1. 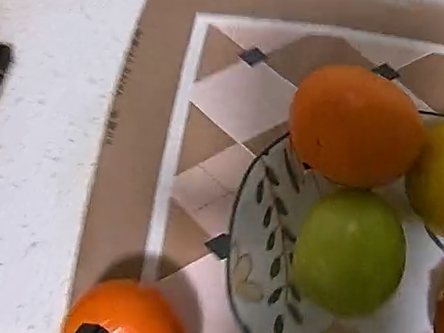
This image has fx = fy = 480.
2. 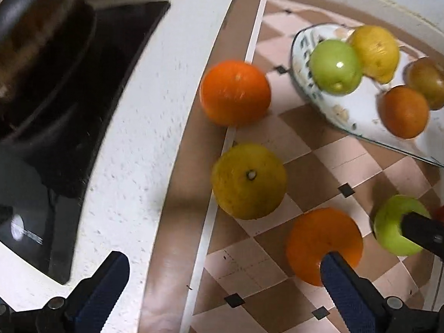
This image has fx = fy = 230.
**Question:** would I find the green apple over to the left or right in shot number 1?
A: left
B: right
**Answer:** B

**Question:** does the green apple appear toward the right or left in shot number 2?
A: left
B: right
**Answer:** B

